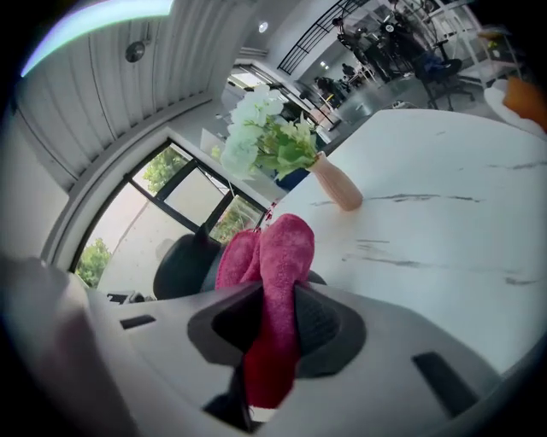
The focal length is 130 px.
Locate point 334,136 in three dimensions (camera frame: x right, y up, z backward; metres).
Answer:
(1.135, 1.649, -2.247)

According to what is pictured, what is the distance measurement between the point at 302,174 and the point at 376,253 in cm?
140.5

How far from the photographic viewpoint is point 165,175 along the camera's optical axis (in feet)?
5.132

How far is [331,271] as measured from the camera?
21.2 centimetres

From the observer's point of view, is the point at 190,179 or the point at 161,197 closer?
the point at 161,197

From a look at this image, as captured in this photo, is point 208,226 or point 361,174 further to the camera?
point 208,226

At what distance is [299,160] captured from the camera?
185 mm

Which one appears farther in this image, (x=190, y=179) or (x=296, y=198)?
(x=190, y=179)

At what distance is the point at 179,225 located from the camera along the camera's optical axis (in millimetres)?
1533

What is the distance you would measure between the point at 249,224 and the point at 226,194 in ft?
2.086

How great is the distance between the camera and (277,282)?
0.091 meters

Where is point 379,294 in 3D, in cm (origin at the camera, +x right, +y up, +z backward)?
(13.0, -10.0, -12.7)

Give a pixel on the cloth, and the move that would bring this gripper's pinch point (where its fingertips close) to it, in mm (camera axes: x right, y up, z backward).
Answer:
[273,290], offset (4, -2, 18)

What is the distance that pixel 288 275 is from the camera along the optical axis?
3.75 inches

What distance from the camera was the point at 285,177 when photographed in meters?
1.560

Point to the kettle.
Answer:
(181, 265)

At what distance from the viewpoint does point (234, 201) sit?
213.4cm

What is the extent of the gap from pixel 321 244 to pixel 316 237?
0.095 ft

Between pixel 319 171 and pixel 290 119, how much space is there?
12.000 feet
